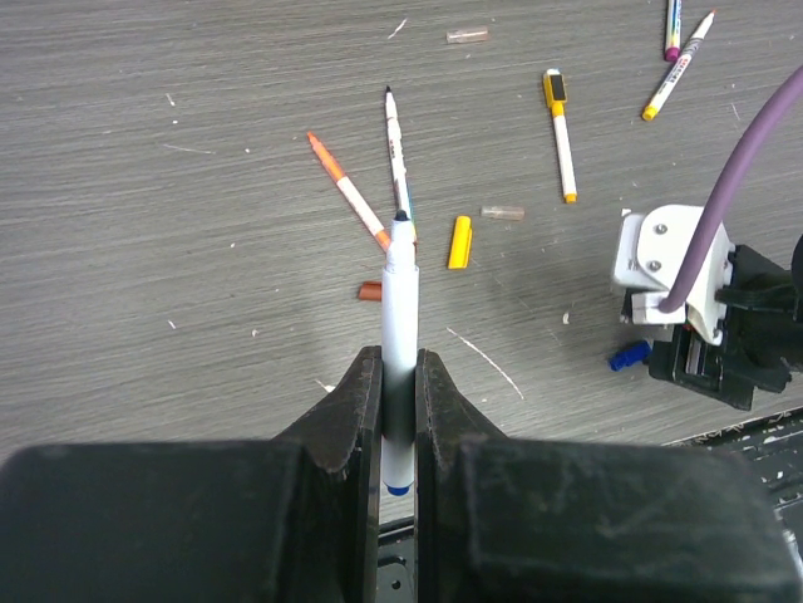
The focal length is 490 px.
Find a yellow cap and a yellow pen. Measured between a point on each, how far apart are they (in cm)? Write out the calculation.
Yellow cap: pixel (459, 241), depth ≈ 37.2 cm
Yellow pen: pixel (561, 136), depth ≈ 40.0 cm
Gap in the image plane ≈ 12.5 cm
Depth gap = 40.0 - 37.2 = 2.8 cm
Straight-line distance = √(gap in the image plane² + depth gap²) = √(12.5² + 2.8²) = 12.8 cm
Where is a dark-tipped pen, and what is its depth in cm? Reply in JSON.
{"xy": [397, 148], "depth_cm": 37.6}
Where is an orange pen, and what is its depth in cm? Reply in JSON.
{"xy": [348, 191], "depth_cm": 36.6}
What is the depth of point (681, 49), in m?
0.437
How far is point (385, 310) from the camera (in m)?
0.122
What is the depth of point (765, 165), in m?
0.438
